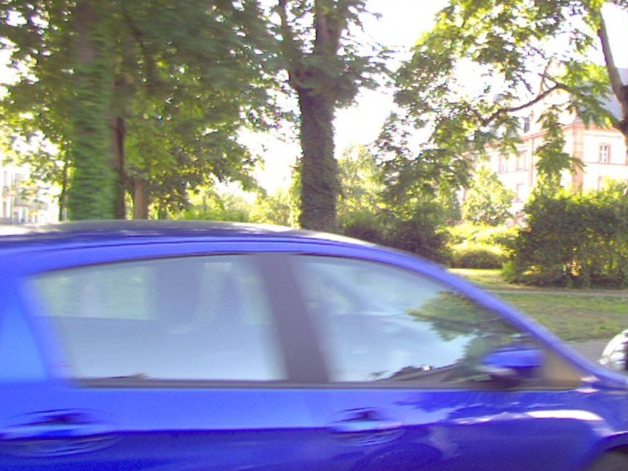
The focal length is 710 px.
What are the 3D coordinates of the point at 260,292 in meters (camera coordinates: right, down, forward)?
(-0.17, 0.18, 2.38)

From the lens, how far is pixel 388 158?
20983 mm

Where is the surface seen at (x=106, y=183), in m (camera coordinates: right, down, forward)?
(-2.27, -0.55, 8.17)

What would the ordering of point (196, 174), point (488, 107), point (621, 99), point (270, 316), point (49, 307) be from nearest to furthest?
point (49, 307) < point (270, 316) < point (621, 99) < point (488, 107) < point (196, 174)

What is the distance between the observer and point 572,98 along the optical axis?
19.1 m

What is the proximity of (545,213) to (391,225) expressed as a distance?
542 cm

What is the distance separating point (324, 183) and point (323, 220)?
82 centimetres

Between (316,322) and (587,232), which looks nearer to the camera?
(316,322)

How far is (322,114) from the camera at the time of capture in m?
16.7

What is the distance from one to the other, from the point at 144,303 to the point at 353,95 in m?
11.6

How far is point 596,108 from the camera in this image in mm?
19001

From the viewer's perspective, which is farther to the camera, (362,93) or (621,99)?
(621,99)

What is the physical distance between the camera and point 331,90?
14499mm

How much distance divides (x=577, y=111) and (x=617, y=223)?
10.5 ft

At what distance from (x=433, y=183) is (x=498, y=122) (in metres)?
2.71

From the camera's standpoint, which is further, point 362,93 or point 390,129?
point 390,129

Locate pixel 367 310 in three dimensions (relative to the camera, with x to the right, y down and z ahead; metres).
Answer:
(0.31, 0.42, 4.09)

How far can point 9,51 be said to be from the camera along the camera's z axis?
9.54 metres

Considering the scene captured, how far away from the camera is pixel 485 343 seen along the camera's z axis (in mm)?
2662

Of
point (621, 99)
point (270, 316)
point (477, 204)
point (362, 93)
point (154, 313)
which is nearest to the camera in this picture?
point (270, 316)

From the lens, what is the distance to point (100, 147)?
8.01m

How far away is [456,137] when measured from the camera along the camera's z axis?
22236 millimetres

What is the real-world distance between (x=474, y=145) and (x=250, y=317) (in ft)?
66.4
